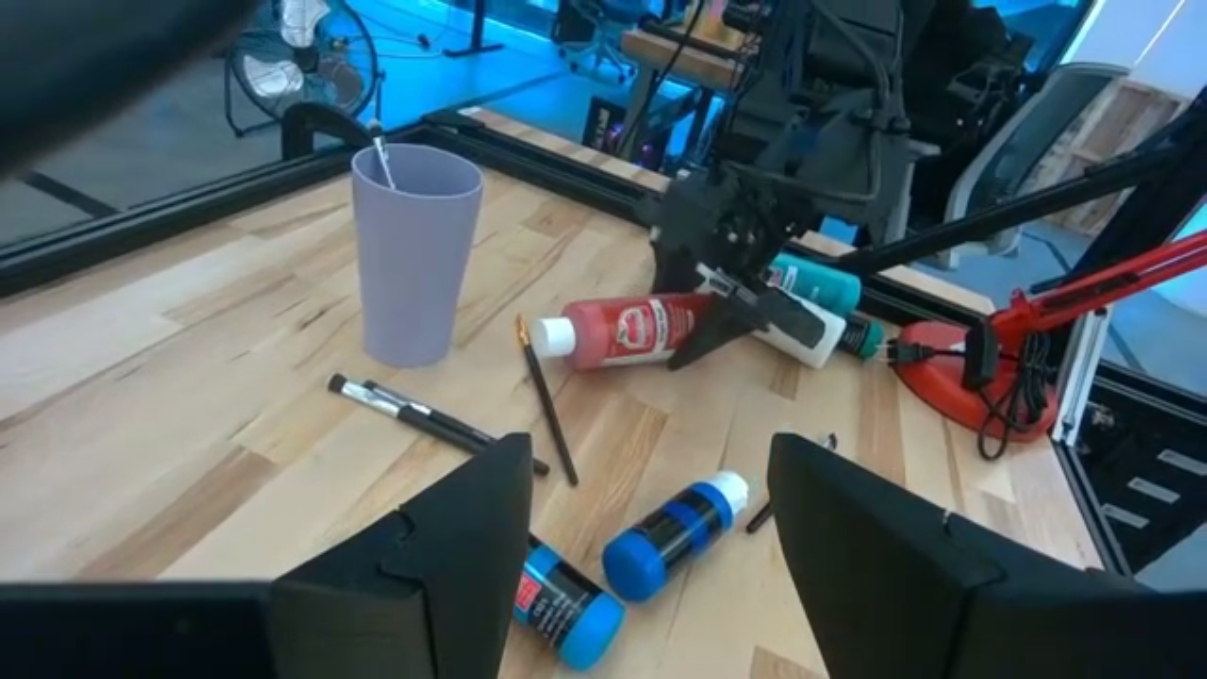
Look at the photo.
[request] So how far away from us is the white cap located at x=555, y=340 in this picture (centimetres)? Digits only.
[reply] 41.2
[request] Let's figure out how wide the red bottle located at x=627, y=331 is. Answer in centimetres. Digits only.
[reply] 4.8
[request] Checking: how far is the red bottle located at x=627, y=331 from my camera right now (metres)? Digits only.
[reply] 0.430
